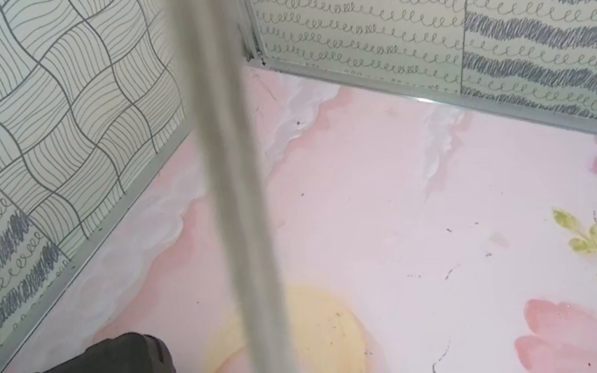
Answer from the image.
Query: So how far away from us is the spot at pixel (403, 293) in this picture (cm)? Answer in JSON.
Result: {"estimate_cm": 44.7}
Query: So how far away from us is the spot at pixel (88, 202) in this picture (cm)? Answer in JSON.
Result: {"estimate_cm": 57.5}
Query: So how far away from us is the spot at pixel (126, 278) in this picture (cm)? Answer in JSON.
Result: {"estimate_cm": 52.2}
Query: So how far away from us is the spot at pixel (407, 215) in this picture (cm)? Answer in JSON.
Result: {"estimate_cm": 49.7}
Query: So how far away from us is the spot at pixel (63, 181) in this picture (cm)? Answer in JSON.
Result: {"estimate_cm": 53.7}
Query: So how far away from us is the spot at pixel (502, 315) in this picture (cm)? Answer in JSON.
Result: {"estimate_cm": 41.4}
